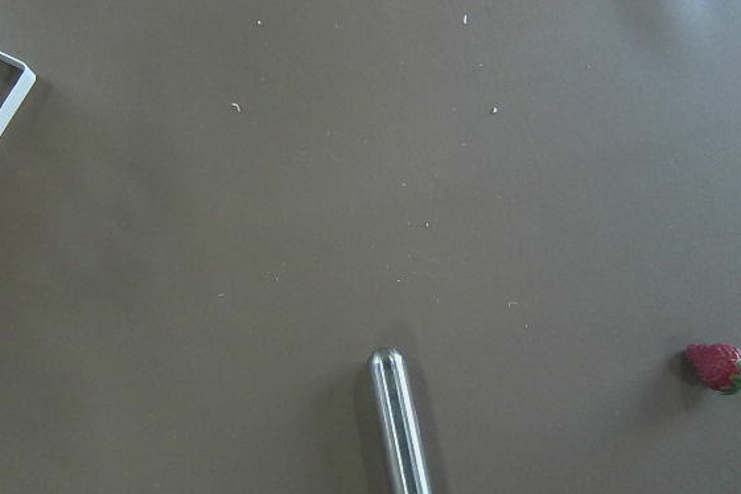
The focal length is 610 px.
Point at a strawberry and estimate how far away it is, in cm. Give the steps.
Pixel: (720, 363)
Endpoints: (717, 344), (717, 390)
Size in pixels = 390 - 344 = 46 px
Actual size ≈ 2.8 cm
Depth = focal length × actual size / size in pixels = 610 × 2.8 / 46 = 37.1 cm
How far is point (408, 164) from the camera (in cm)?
41.1
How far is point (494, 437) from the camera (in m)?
0.378
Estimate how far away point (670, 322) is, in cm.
40.9
